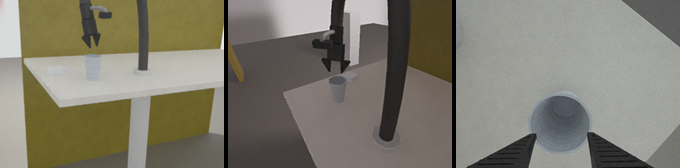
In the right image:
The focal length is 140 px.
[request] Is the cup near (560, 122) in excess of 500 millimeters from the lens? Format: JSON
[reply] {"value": false}
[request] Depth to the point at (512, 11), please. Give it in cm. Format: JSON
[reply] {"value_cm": 24.7}
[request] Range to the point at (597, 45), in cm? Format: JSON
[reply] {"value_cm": 24.4}
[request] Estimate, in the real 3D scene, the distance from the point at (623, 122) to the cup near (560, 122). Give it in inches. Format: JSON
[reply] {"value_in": 4.7}
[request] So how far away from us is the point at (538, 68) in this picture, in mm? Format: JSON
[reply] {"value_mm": 252}
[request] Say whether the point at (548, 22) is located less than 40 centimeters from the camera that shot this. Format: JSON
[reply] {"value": true}
